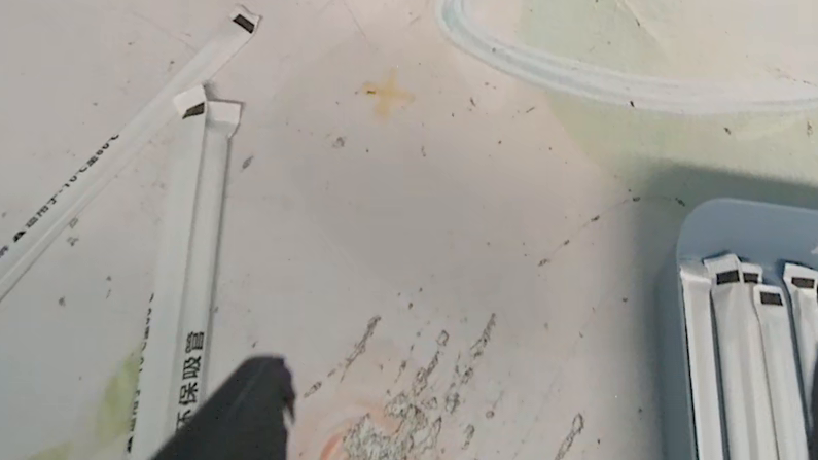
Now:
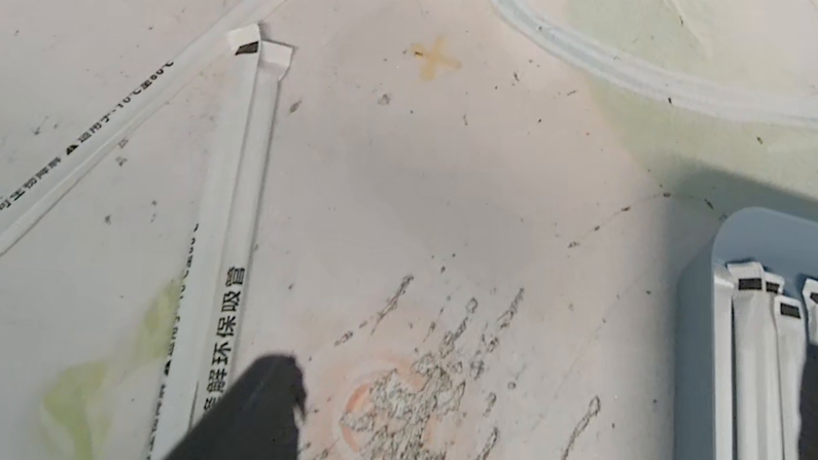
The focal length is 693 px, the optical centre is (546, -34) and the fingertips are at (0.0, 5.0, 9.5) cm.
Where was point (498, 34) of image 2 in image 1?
[451, 61]
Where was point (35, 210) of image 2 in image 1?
out of view
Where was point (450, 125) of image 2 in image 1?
[407, 158]
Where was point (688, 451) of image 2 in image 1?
[675, 455]
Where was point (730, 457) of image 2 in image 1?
[720, 457]
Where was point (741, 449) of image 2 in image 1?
[732, 447]
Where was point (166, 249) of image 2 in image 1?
[122, 324]
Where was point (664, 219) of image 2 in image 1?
[634, 224]
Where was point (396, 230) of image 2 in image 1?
[359, 272]
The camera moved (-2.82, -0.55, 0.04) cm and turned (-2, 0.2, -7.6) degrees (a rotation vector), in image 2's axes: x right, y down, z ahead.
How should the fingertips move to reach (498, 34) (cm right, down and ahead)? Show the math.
Match in image 1: (451, 61)
Lens distortion: small
Without the rotation = (451, 61) rotated by (2, -0.2, 7.6) degrees = (439, 23)
Parallax in x = 439 - 498 = -59 px
Pixels from centre = 439 - 546 = -107 px
Depth = (focal length × move right - pixels from centre × move ahead) / parallax = (693 × (-2.82) - (-107) × 0.04) / (-59) = (-1954.26 - (-4.28)) / (-59) = -1949.98 / (-59) = 33.1 cm
Right of the camera ≈ -2.3 cm
Down from the camera ≈ 3.0 cm
Offset = (right, down, depth) - fingertips = (-2.3, 3.0, 33.1) - (0.0, 5.0, 9.5) = (-2.3, -2.0, 23.6) cm
Between the fingers? no
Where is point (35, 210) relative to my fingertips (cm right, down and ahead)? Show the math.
Match in image 1: out of view, so can't triangulate
Depth by eye ≈ 23.7 cm
Right of the camera ≈ -17.5 cm
Down from the camera ≈ 7.7 cm
Offset = (right, down, depth) - fingertips = (-17.5, 7.7, 23.7) - (0.0, 5.0, 9.5) = (-17.5, 2.7, 14.2) cm
Between the fingers? no
